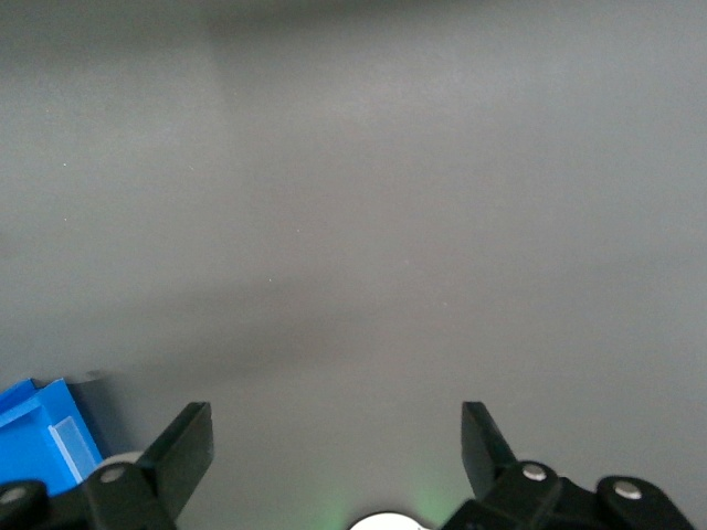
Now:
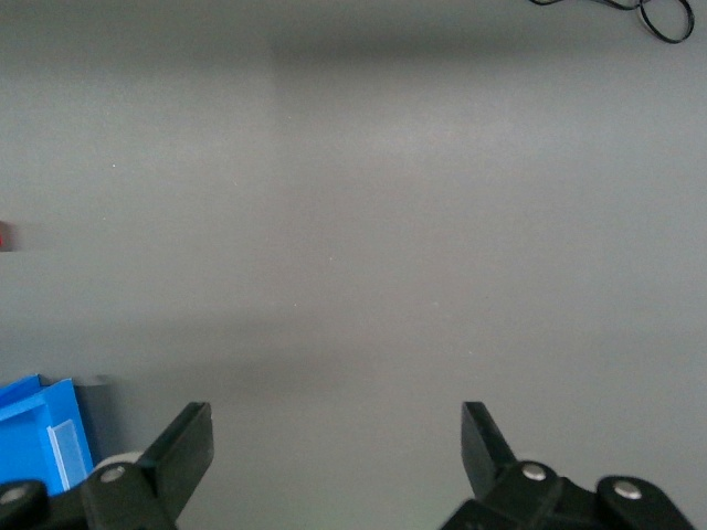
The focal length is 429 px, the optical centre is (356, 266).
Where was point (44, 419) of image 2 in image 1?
[43, 419]
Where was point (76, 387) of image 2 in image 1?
[70, 385]
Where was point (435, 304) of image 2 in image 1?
[406, 262]
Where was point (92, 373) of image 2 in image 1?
[84, 370]
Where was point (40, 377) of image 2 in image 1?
[33, 380]
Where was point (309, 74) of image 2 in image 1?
[249, 45]
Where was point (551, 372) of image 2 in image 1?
[524, 313]
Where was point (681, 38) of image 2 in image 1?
out of view
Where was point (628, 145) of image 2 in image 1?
[578, 81]
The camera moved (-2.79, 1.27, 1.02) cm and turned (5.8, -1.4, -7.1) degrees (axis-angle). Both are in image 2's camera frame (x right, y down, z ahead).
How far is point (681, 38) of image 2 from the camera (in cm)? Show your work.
Same point in image 1: out of view, so can't triangulate
Depth ≈ 52.7 cm
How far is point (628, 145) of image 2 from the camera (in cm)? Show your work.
Same point in image 1: (578, 81)
Lens distortion: small
Without the rotation = (578, 81) rotated by (-5.8, 1.4, 7.1) degrees = (602, 157)
Parallax in x = 602 − 628 = -26 px
Pixels from centre = 602 − 356 = 246 px
Depth = (focal length × move right − pixels from centre × move ahead) ÷ parallax = (429 × (-2.79) − 246 × 1.02) ÷ (-26) = (-1196.91 − 250.92) ÷ (-26) = -1447.83 ÷ (-26) = 55.7 cm
